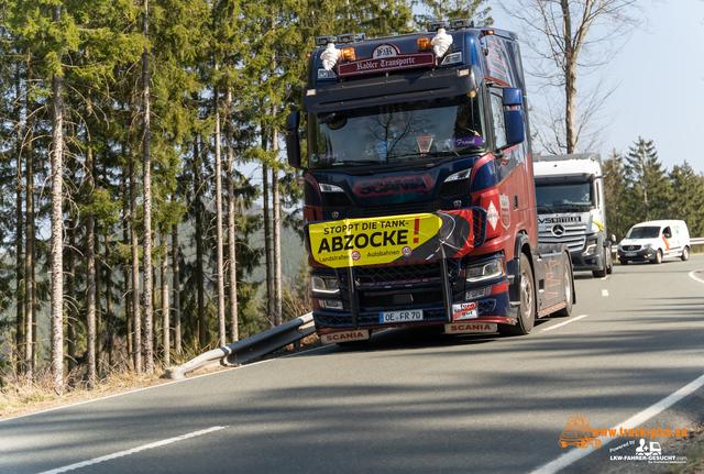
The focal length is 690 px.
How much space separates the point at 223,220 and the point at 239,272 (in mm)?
3813

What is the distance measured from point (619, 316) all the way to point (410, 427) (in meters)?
8.22

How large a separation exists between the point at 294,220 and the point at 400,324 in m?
26.0

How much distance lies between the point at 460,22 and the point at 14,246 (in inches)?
1080

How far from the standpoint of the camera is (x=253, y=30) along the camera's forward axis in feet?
90.9

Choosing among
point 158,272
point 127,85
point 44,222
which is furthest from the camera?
point 158,272

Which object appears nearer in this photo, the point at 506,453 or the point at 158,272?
the point at 506,453

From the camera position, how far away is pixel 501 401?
20.9ft

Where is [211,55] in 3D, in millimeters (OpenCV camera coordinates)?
(-5534, -7162, 27359)

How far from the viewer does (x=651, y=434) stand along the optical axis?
5094 millimetres

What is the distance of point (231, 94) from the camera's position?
2847cm

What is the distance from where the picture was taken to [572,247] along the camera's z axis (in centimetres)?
2316

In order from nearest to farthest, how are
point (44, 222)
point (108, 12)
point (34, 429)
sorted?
1. point (34, 429)
2. point (108, 12)
3. point (44, 222)

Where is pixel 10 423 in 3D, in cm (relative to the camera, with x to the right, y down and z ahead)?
(-374, 205, 759)

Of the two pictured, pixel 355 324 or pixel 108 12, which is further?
pixel 108 12

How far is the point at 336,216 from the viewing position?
397 inches

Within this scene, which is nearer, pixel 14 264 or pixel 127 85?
pixel 127 85

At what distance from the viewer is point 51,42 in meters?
19.1

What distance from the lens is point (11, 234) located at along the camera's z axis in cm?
3166

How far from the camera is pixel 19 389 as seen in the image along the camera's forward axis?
10.4 m

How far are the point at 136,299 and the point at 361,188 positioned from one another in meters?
22.5

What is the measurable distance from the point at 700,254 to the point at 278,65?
31.9m

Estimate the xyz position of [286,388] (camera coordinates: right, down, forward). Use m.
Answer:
(-0.76, 1.76, 8.02)
